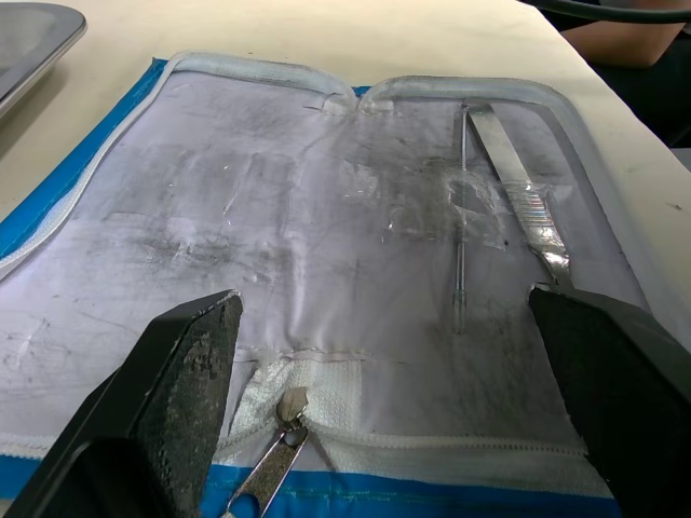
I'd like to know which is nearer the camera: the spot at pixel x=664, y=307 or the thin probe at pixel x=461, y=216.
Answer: The spot at pixel x=664, y=307 is closer to the camera.
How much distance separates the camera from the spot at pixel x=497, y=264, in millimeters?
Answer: I'd estimate 118 millimeters.
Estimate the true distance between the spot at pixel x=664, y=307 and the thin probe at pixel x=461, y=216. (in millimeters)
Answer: Approximately 58 millimeters.
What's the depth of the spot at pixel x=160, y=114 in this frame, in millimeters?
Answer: Somewhere near 170 millimeters.
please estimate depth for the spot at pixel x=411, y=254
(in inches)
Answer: It's 4.8 inches away.
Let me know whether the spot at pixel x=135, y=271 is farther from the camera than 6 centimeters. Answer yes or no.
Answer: yes
